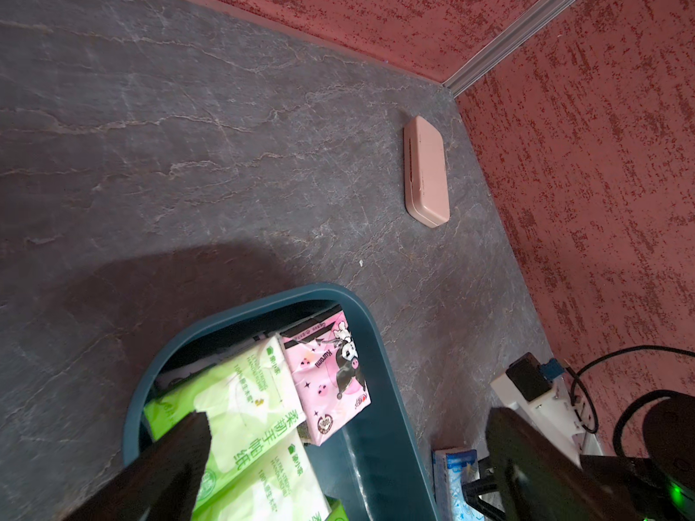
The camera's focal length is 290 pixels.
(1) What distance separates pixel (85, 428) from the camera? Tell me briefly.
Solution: Seen from the camera, pixel (85, 428) lies at a depth of 164 mm.
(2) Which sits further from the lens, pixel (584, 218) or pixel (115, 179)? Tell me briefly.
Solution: Of pixel (115, 179) and pixel (584, 218), the one sitting further away is pixel (584, 218).
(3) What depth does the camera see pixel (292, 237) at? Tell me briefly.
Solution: Relative to the camera, pixel (292, 237) sits at a depth of 285 mm.
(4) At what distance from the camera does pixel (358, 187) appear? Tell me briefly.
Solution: The distance from the camera to pixel (358, 187) is 368 mm.
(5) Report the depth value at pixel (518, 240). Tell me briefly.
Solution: The distance between the lens and pixel (518, 240) is 680 mm.
